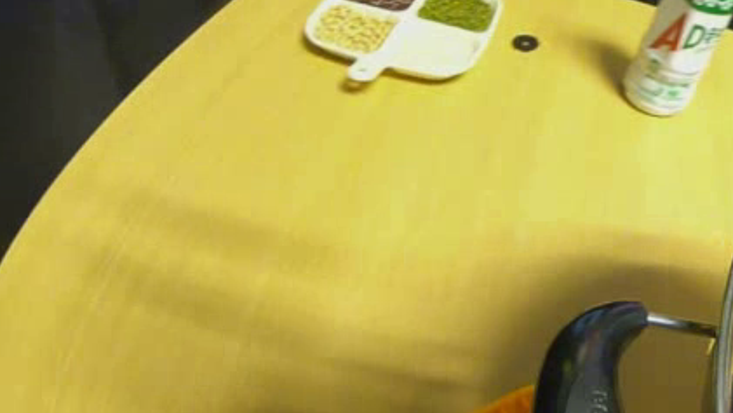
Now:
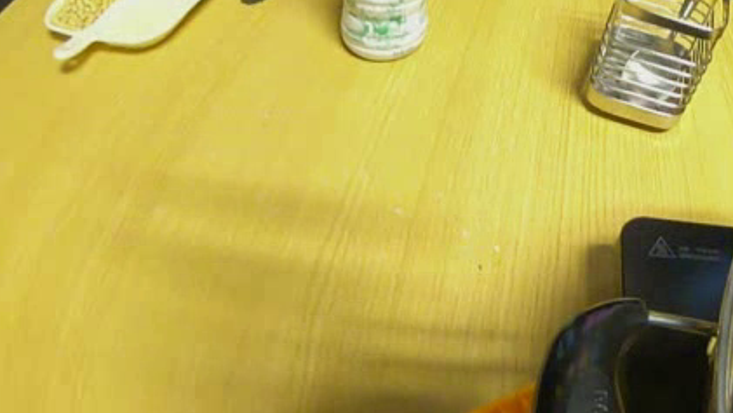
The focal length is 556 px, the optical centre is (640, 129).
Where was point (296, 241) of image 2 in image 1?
[655, 257]
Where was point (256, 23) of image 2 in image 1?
[539, 70]
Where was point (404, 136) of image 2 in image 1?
[701, 178]
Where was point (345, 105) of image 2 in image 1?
[649, 151]
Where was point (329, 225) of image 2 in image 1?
[675, 245]
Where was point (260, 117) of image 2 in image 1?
[583, 156]
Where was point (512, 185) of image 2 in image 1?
out of view
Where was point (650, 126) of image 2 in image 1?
out of view
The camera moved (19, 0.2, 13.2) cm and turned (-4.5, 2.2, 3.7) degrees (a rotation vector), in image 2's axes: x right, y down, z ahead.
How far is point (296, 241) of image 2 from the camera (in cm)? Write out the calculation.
Same point in image 1: (655, 257)
Lens distortion: too large to triangulate
Depth ≈ 25.9 cm
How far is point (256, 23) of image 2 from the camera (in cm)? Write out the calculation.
Same point in image 1: (539, 70)
Lens distortion: too large to triangulate
Depth ≈ 36.6 cm
